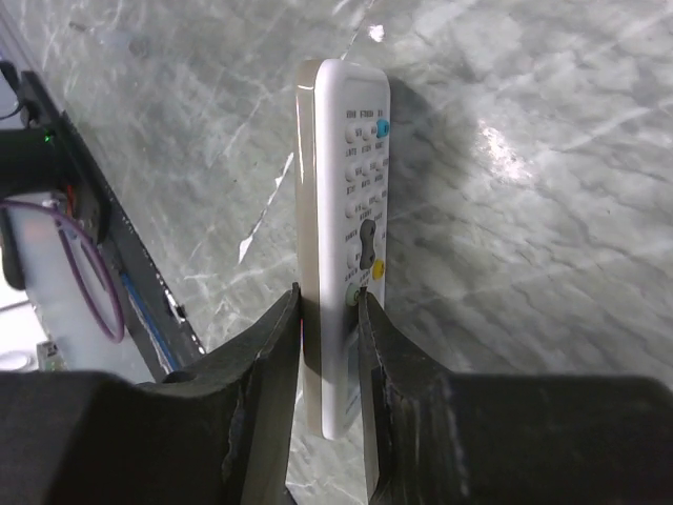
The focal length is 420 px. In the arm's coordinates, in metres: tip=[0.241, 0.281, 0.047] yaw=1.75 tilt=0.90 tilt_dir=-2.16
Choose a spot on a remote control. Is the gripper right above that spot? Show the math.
Remote control: at (342, 95)
Where the gripper would land: (387, 276)
Gap right in the image ≈ 0.014 m (measured parallel to the ground, though from here the point appears left of the landing spot)
Gap up in the image ≈ 0.069 m
Image right, in the arm's axes = (cos(yaw), sin(yaw)) = (cos(1.75), sin(1.75)) = (-0.178, 0.984)
Image up, in the arm's axes = (-sin(yaw), cos(yaw)) = (-0.984, -0.178)
Move = gap right × image right + gap up × image up = 0.014 × (-0.178, 0.984) + 0.069 × (-0.984, -0.178) = (-0.070, 0.001) m
Target = tip + move = (0.241, 0.281) + (-0.070, 0.001) = (0.171, 0.282) m
Distance to move = √((-0.070)² + 0.001²) = 0.070 m
Lined up (within 0.02 m)? 0.070 ≥ 0.02, so no
